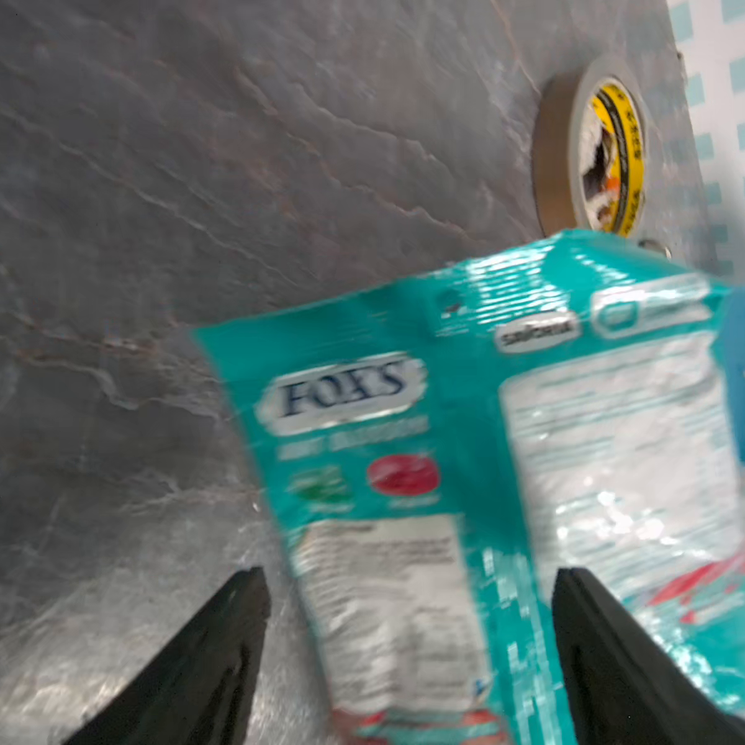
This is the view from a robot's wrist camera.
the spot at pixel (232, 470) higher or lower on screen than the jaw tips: Higher.
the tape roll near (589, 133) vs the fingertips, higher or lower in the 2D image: Higher.
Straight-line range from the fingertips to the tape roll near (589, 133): 227 mm.
